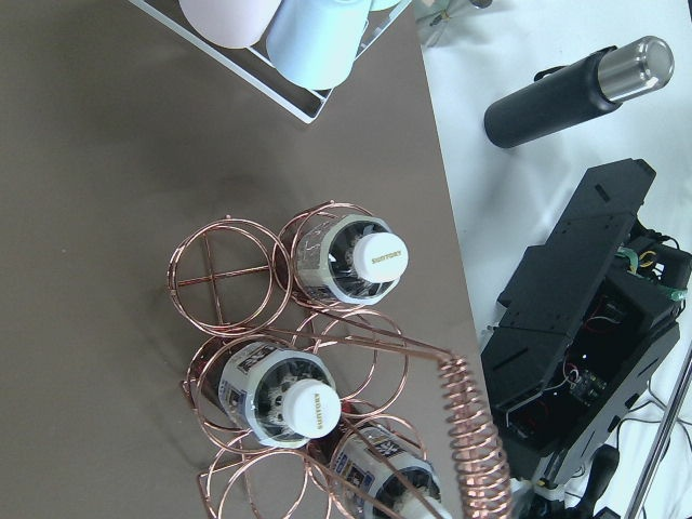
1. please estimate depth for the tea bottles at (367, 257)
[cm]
Somewhere near 36.0 centimetres.
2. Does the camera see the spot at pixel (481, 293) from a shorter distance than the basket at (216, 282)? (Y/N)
N
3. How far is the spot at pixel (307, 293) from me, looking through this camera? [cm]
That's 45.2 centimetres.
